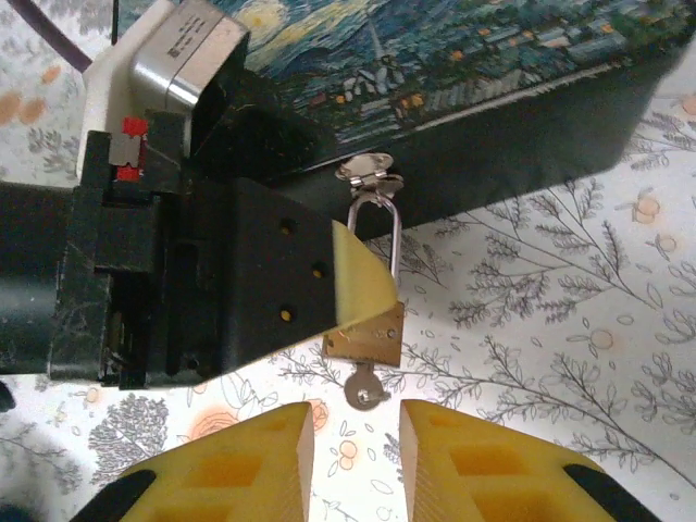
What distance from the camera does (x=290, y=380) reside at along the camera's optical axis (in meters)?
0.231

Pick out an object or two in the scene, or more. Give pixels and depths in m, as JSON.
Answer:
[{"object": "padlock", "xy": [367, 339], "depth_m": 0.155}, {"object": "key", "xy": [361, 388], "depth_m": 0.155}]

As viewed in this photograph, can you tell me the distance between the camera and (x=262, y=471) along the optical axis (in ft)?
0.211

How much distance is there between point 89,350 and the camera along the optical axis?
8.5 cm

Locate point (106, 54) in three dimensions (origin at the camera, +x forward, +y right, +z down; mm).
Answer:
(135, -79, -66)

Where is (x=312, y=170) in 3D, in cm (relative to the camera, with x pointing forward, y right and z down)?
(16.6, -1.5, -3.5)

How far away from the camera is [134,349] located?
109mm

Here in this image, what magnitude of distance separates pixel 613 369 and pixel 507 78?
13.4 cm

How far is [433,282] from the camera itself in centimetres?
22.4

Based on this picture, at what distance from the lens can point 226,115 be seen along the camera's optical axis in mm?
187

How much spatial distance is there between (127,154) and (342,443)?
0.550 ft

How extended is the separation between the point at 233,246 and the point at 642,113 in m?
0.173

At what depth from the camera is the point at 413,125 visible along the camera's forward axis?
0.157m

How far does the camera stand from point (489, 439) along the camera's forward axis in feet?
0.233

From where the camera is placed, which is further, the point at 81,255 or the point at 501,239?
the point at 501,239

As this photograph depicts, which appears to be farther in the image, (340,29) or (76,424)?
(76,424)

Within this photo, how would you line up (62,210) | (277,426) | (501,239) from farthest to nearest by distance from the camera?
(501,239), (62,210), (277,426)
